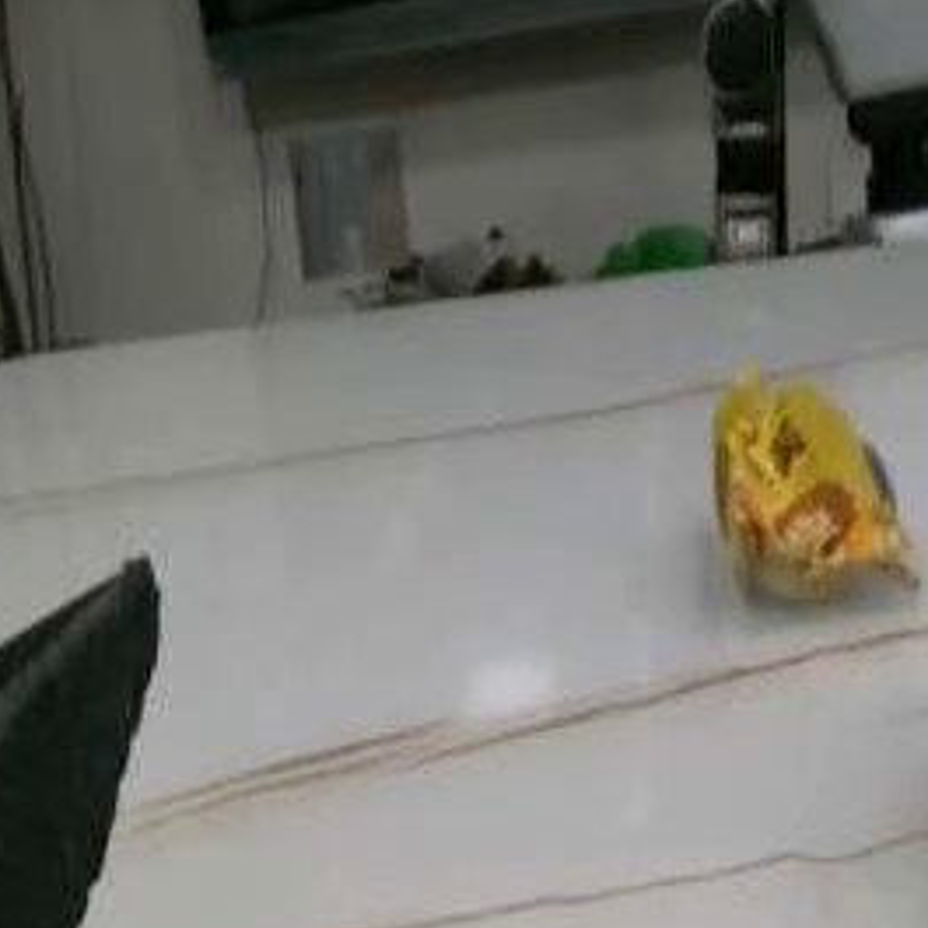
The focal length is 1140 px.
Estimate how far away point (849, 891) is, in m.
0.31
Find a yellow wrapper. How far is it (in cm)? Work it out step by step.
Pixel: (803, 499)
Opposite edges: (784, 386), (828, 595)
Span in pixels = sqrt((828 - 784)^2 + (595 - 386)^2) = 214 px
Real span ≈ 8.1 cm
Depth = focal length * real span / span in pixels = 1140 * 8.1 / 214 = 43.1 cm
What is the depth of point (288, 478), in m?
0.65
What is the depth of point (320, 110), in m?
2.49
